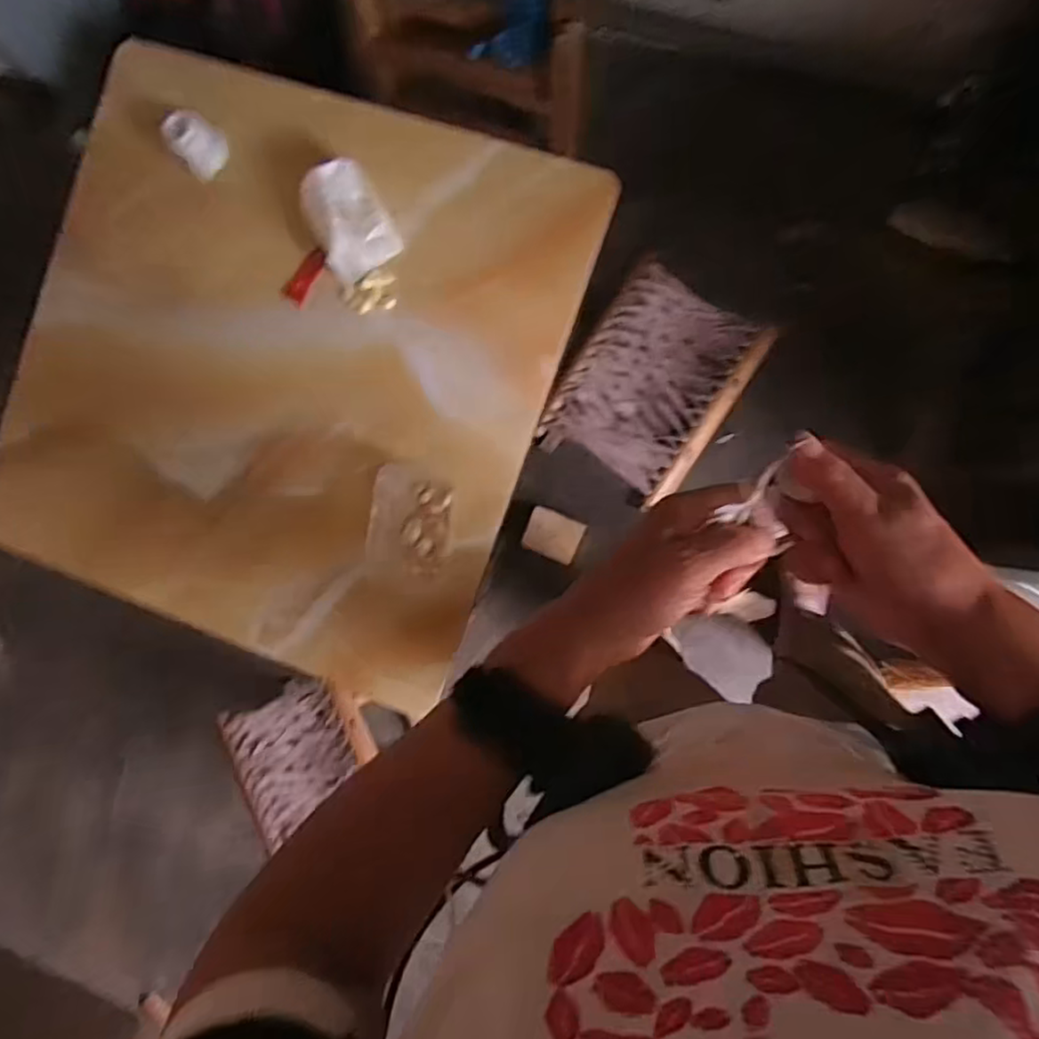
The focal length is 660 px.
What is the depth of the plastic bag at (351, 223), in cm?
89.4
